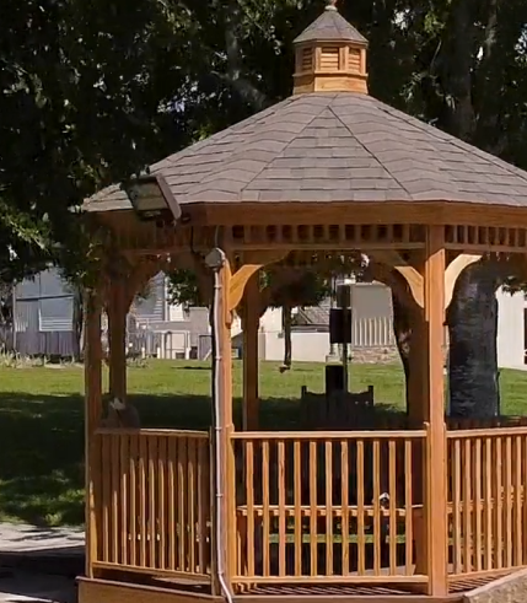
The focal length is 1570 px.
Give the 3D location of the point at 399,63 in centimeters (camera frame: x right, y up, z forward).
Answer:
(129, 225, 1485)

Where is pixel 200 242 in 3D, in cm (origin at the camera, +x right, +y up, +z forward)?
(-38, 36, 948)

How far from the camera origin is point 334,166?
9519 mm

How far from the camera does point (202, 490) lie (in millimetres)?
9411

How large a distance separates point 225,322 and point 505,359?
40335 mm

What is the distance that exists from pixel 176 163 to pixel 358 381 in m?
24.2

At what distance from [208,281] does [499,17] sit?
22.4 ft

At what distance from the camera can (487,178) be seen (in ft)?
32.0

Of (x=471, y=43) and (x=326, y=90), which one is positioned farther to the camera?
(x=471, y=43)

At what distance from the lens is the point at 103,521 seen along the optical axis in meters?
10.0

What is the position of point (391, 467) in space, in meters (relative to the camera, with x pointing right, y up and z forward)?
(0.76, -0.99, 9.28)

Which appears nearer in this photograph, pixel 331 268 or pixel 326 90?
pixel 326 90

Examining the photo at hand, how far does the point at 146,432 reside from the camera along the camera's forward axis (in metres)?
9.76

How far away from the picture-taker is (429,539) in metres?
9.31

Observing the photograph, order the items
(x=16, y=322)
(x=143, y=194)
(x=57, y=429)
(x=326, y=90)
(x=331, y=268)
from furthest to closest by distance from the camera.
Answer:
(x=16, y=322) → (x=57, y=429) → (x=331, y=268) → (x=326, y=90) → (x=143, y=194)

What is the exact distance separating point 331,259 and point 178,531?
3.76 m

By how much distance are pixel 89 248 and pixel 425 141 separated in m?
2.61

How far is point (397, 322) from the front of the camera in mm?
15406

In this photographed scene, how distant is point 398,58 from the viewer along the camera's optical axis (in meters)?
14.8

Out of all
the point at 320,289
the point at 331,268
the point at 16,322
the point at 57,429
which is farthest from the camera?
the point at 16,322

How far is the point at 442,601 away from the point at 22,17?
448 cm

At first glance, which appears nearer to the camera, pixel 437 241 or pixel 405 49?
pixel 437 241

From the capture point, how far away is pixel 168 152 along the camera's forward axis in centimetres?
1600
